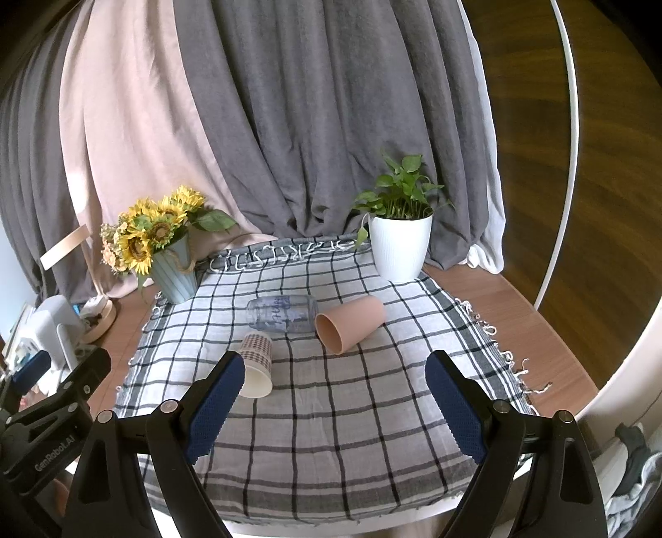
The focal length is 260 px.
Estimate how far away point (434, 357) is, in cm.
9.8
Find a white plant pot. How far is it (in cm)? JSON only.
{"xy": [398, 243], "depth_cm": 50.2}
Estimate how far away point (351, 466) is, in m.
0.26
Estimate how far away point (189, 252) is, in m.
0.55
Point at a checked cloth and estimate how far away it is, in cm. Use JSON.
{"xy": [350, 435], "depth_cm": 29.1}
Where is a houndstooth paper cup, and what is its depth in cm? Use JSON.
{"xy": [256, 346], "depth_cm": 36.9}
